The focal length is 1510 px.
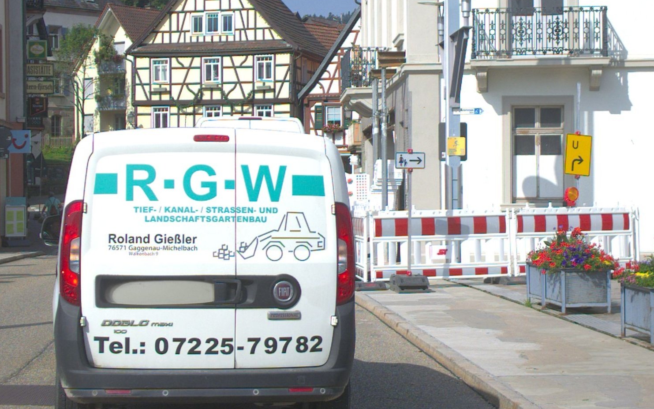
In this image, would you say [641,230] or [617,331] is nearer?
[617,331]

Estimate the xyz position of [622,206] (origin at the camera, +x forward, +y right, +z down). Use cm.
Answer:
(2733, 532, 4)

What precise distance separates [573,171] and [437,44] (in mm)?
3384

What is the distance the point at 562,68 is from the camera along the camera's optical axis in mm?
27327

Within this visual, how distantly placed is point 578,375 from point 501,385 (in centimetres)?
78

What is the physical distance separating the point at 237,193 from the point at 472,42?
14681 mm

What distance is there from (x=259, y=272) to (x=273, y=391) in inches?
25.7

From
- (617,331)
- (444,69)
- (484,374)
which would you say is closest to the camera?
(484,374)

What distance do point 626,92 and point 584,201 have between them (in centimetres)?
209

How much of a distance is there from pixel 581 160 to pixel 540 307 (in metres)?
6.05

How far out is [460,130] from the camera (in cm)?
2346

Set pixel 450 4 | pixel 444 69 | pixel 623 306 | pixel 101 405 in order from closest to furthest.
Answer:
pixel 101 405
pixel 623 306
pixel 450 4
pixel 444 69

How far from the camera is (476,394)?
11.1 meters

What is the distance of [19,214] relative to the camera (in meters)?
45.0

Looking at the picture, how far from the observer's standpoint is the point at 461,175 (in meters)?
23.4

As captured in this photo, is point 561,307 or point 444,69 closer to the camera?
point 561,307

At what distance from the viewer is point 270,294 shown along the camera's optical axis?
27.4 feet

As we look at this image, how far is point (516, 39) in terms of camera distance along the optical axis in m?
27.5

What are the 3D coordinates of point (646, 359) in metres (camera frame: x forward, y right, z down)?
(12.43, 2.62, 1.26)

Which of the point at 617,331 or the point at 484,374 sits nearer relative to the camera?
the point at 484,374

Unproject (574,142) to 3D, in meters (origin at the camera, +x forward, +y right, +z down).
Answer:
(27.56, 4.50, -1.12)

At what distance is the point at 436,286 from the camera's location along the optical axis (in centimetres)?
2118

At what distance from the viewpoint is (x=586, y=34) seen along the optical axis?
2739cm
